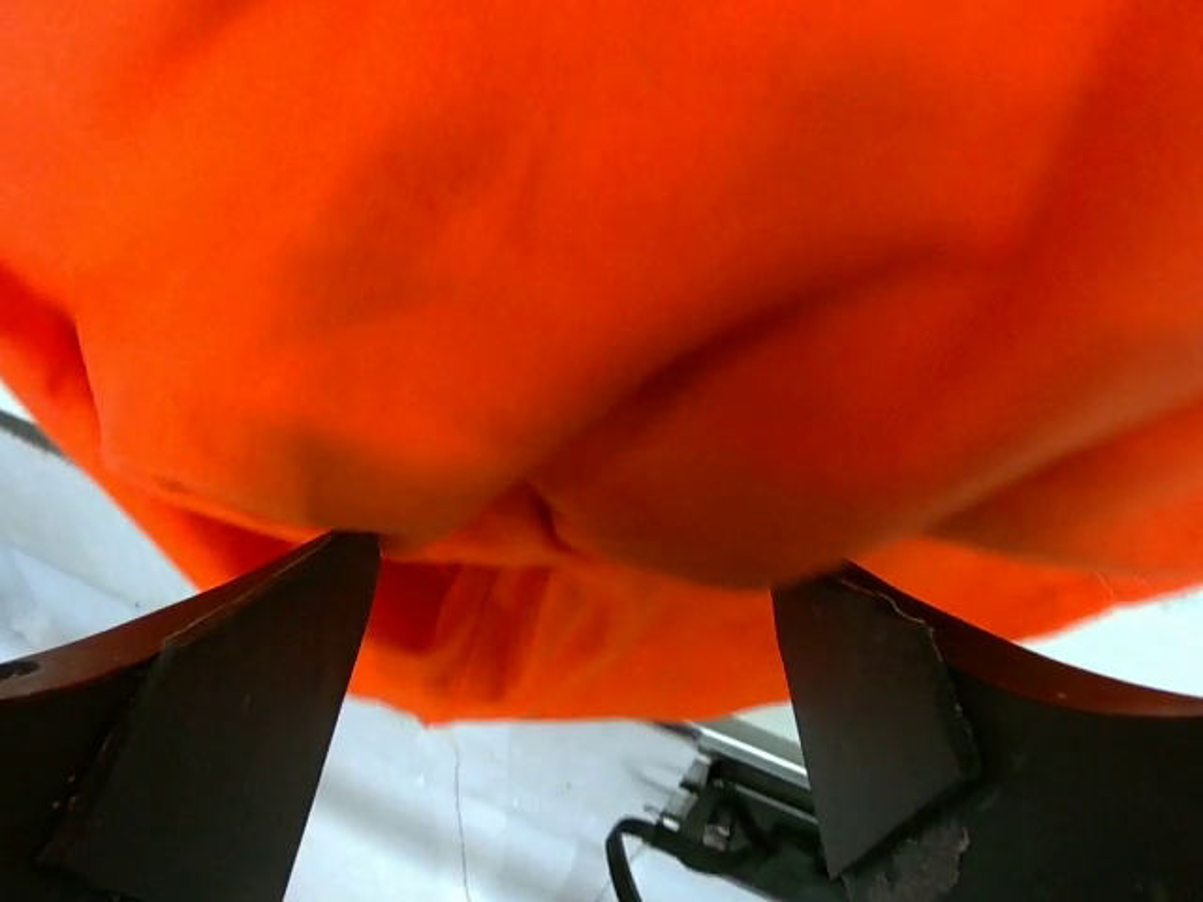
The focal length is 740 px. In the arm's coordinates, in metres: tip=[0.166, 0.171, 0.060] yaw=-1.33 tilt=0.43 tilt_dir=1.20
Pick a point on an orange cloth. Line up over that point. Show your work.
Orange cloth: at (602, 282)
Where the gripper would land: (570, 544)
Error right in the picture ≈ 0.012 m
Error up in the picture ≈ 0.064 m
Picture right, in the arm's axes = (cos(yaw), sin(yaw)) = (cos(-1.33), sin(-1.33)) = (0.238, -0.971)
Picture up, in the arm's axes = (-sin(yaw), cos(yaw)) = (0.971, 0.238)
Move = error right × picture right + error up × picture up = 0.012 × (0.238, -0.971) + 0.064 × (0.971, 0.238) = (0.065, 0.004) m
Goal = tip + move = (0.166, 0.171) + (0.065, 0.004) = (0.231, 0.175) m
Distance to move = √(0.065² + 0.004²) = 0.065 m
Lined up before the move (within 0.02 m)? 0.065 ≥ 0.02, so no
